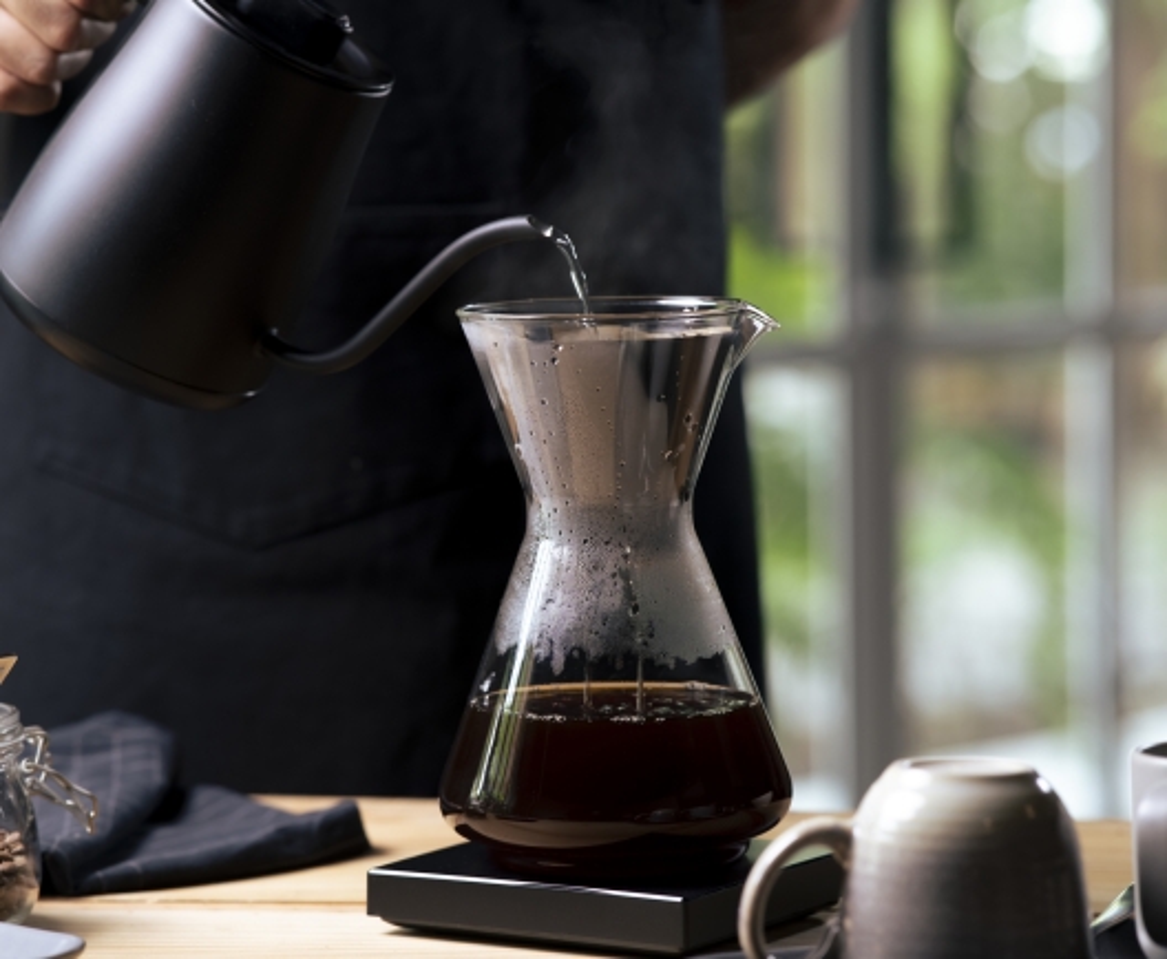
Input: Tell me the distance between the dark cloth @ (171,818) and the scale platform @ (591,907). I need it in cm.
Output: 29.9 centimetres
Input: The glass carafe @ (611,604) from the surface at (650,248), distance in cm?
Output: 51.5 centimetres
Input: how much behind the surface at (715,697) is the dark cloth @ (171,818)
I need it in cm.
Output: 19.7 centimetres
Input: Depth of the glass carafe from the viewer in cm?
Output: 95.8 centimetres
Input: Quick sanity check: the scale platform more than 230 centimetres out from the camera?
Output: nope
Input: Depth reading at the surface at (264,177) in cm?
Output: 107.7 centimetres
